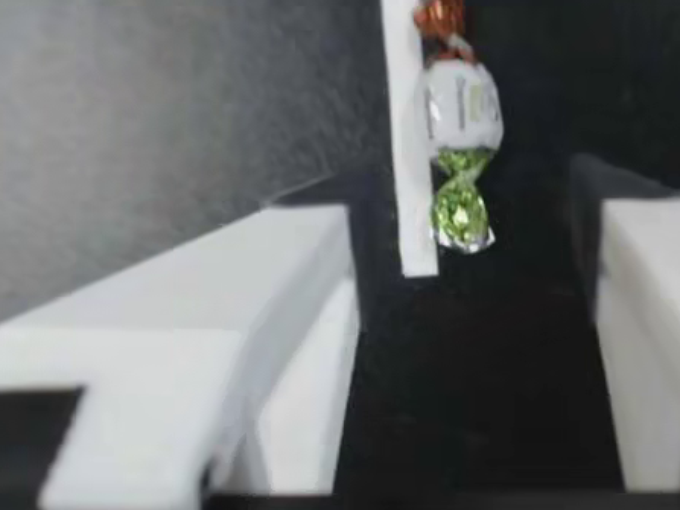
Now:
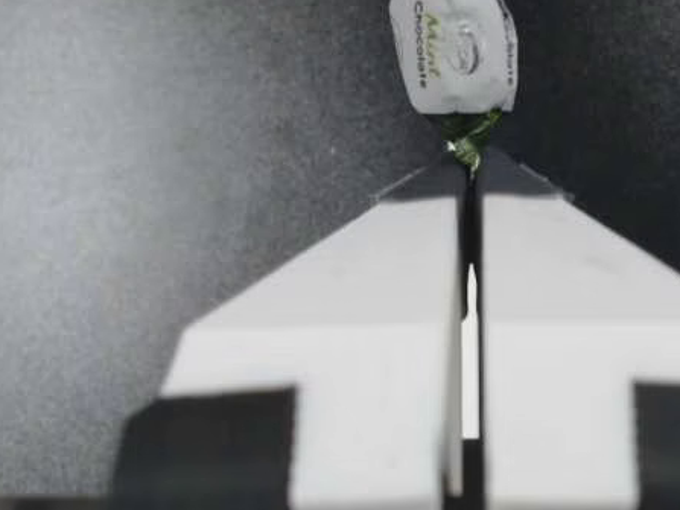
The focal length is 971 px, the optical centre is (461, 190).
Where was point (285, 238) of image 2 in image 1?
[146, 30]
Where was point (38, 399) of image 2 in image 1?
out of view
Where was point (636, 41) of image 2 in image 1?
out of view
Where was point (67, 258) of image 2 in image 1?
out of view
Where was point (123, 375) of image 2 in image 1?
out of view
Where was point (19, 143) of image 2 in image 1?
out of view
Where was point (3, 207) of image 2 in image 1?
out of view
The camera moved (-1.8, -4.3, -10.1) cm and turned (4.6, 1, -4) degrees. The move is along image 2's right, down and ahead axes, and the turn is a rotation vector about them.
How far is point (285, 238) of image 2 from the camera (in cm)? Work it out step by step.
Match in image 1: (146, 30)
Lens distortion: small
Corrected for the turn = (146, 30) rotated by (-4.6, -1, 4) degrees = (140, 86)
Parallax in y = 86 - 238 = -152 px
Pixels from centre = 86 - 190 = -104 px
Depth = (focal length * move down - pixels from centre * move ahead) / parallax = (971 * (-4.3) - (-104) * (-10.1)) / (-152) = (-4175.3 - 1050.4) / (-152) = -5225.7 / (-152) = 34.4 cm
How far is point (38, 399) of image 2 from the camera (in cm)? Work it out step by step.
Match in image 1: out of view, so can't triangulate
Depth ~ 34.1 cm
